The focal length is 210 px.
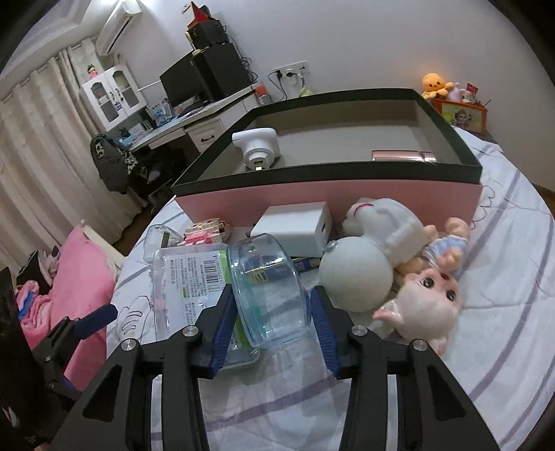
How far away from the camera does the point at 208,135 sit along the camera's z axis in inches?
43.94

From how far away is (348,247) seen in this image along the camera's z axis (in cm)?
10.8

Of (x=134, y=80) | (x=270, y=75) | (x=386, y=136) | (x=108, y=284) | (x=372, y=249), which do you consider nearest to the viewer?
(x=372, y=249)

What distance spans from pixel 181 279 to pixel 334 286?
87 millimetres

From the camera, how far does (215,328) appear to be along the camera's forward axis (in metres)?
0.079

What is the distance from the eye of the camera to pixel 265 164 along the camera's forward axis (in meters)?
0.245

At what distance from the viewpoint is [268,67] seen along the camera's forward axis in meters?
1.095

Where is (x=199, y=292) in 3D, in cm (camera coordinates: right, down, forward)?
(-4.1, 3.1, 11.2)

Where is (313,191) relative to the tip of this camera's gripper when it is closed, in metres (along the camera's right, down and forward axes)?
(0.028, -0.069, 0.018)

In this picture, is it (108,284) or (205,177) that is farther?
(108,284)

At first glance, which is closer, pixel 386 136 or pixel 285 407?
pixel 285 407

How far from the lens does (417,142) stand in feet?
0.671

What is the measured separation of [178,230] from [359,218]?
0.701 ft

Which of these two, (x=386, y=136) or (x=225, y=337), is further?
(x=386, y=136)

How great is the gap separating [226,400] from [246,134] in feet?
0.879

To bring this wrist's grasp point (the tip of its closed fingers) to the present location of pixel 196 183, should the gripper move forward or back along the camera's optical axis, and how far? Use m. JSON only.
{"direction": "forward", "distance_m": 0.057}

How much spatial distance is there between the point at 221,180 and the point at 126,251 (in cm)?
217.8

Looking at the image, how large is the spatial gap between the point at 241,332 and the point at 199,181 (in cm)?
14.0

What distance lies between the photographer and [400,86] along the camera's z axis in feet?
2.744

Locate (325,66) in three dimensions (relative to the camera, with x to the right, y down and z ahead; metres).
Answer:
(0.318, -1.036, 0.959)

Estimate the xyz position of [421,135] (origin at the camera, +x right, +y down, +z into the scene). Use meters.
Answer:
(0.197, -0.136, 0.210)

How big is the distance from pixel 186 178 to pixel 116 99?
241.1 cm

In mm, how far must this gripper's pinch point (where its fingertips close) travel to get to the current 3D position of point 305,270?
35

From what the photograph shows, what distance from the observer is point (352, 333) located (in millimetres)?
71

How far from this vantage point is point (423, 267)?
96mm

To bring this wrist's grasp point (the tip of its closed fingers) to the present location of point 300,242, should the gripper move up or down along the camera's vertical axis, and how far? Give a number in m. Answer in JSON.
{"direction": "up", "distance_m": 0.034}

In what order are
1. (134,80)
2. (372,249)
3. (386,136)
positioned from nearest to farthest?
1. (372,249)
2. (386,136)
3. (134,80)
